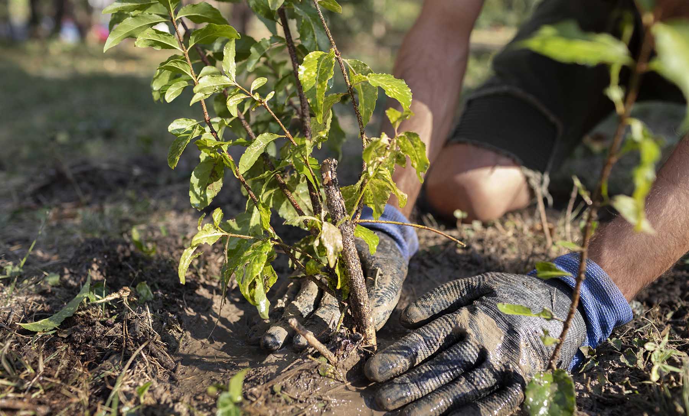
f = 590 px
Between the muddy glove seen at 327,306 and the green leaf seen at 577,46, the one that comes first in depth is the green leaf.
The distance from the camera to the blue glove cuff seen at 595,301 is 53 centimetres.
